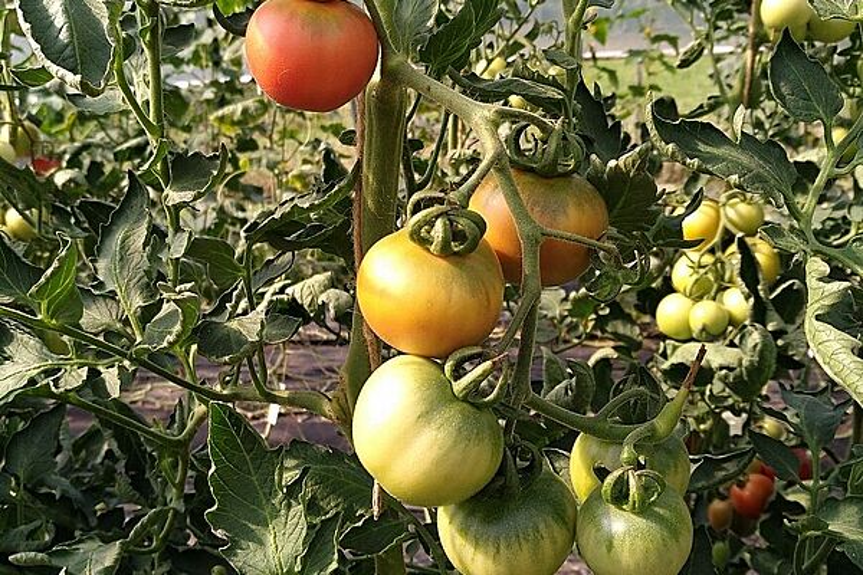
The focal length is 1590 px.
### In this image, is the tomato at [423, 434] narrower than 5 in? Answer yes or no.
Yes

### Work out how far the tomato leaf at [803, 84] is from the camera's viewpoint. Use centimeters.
Around 94.5 cm

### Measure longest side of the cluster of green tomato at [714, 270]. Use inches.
Around 5.5 in

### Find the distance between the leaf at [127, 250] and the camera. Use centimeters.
Around 93.1 cm

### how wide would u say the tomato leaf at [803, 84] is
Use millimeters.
Around 32 mm

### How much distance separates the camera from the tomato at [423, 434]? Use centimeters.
Around 75.2 cm

